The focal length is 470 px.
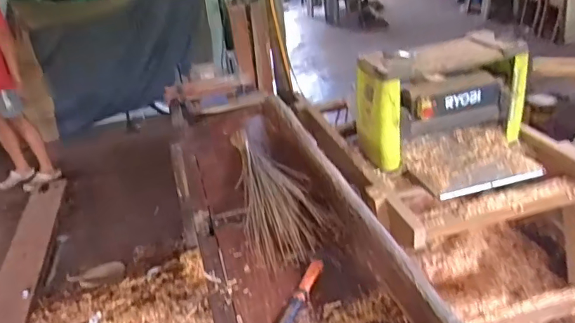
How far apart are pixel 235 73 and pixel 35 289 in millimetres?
1476

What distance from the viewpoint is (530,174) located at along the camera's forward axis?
1563mm

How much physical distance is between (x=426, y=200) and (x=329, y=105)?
3.539 feet

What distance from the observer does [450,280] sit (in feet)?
6.683

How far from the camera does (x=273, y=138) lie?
206.1cm

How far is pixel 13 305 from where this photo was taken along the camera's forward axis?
7.249 feet

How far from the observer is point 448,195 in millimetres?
1524

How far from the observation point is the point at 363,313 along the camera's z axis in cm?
105.7

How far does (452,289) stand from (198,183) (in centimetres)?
117.6

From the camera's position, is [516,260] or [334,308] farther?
[516,260]

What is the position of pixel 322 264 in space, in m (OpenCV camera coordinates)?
(0.090, 0.263, 1.203)

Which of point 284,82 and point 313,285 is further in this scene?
point 284,82

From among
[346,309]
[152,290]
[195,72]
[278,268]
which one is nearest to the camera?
[346,309]

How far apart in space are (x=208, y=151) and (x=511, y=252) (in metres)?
1.499

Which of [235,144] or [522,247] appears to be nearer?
[235,144]

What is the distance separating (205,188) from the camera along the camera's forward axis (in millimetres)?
1647

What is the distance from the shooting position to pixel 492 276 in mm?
2110

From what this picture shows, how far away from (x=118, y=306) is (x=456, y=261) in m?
1.513

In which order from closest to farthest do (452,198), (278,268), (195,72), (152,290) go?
(278,268)
(452,198)
(152,290)
(195,72)

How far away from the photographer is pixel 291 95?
8.091ft

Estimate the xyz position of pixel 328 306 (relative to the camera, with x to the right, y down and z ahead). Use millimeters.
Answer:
(95, 335, 1087)

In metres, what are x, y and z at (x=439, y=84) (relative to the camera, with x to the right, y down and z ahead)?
(0.633, -0.320, 1.975)

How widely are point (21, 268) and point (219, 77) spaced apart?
1.470m
